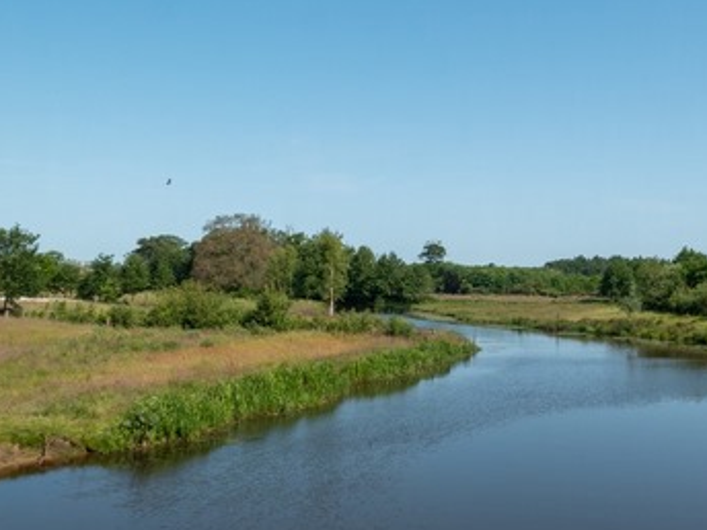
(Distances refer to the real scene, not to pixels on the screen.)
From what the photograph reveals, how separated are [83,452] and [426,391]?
1862cm

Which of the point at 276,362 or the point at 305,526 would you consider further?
the point at 276,362

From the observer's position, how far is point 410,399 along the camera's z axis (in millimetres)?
36327

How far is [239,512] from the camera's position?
1859 centimetres

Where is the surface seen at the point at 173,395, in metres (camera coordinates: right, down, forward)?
(-6.02, 4.48, 28.76)

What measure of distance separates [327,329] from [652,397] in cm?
2611

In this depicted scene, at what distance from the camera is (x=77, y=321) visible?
194 ft

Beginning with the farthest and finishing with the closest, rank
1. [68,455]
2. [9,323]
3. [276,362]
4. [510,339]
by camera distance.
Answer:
[510,339], [9,323], [276,362], [68,455]

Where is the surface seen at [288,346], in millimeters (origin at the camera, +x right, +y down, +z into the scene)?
(-3441, 4513, 45580)

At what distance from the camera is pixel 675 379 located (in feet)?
143

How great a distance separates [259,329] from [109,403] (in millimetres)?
24160

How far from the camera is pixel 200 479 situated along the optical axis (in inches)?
851

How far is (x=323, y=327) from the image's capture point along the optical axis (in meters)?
58.0

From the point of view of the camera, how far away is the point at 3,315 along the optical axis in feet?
194

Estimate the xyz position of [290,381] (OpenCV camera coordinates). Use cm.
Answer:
(-255, 494, 3489)

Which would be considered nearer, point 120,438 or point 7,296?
point 120,438

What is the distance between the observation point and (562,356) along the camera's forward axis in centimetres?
5816

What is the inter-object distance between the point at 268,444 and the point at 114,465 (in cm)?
478

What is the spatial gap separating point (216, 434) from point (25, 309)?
44674 mm

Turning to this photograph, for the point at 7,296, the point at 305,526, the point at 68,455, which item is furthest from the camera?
the point at 7,296

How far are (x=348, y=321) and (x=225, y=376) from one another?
25.5m

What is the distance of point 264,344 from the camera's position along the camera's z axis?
146 feet
